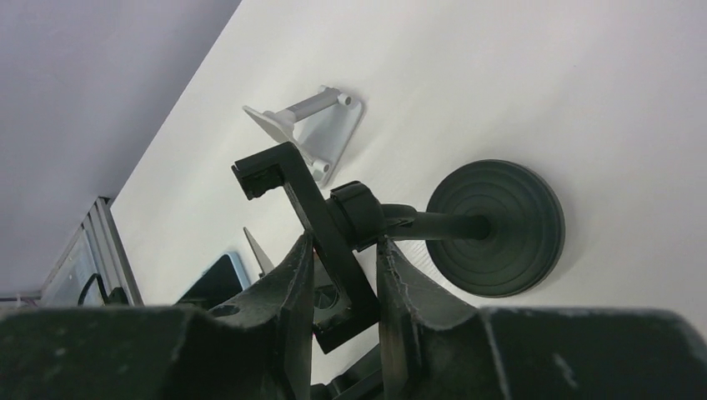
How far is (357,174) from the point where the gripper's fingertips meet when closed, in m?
0.25

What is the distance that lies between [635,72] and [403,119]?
19.3 cm

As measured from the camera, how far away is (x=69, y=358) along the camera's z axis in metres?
0.03

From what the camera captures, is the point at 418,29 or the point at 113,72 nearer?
the point at 418,29

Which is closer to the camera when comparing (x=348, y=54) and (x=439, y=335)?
(x=439, y=335)

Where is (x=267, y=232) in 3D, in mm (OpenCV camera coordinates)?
(-105, 38, 449)

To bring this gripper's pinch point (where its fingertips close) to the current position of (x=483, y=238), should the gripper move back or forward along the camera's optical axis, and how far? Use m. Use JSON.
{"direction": "forward", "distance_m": 0.143}

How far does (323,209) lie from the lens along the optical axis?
0.434ft

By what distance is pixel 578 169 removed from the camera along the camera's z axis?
28.3 centimetres

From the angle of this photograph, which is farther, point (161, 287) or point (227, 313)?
point (161, 287)

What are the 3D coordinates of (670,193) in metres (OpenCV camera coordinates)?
(0.224, -0.005, 0.251)

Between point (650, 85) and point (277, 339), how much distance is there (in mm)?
332

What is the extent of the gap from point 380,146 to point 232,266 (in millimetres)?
242

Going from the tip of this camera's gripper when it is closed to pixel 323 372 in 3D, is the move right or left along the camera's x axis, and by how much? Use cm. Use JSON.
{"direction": "left", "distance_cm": 2.7}

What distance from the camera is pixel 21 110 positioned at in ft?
1.79

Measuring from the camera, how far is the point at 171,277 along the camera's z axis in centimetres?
53.9

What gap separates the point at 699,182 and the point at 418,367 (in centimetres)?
29.4

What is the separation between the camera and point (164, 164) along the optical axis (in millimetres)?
600

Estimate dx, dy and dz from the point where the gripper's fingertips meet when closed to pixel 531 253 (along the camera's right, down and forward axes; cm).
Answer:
(14.0, 2.4, 12.6)

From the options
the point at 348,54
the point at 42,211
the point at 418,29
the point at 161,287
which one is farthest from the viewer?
the point at 42,211

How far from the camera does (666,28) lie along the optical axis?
268mm

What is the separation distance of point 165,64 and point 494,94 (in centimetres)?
55.7

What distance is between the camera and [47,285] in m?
0.77

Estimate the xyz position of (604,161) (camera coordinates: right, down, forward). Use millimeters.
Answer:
(194, -31, 274)

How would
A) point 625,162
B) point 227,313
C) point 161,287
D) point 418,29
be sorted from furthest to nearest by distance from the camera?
1. point 161,287
2. point 418,29
3. point 625,162
4. point 227,313

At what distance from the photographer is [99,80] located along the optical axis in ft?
1.89
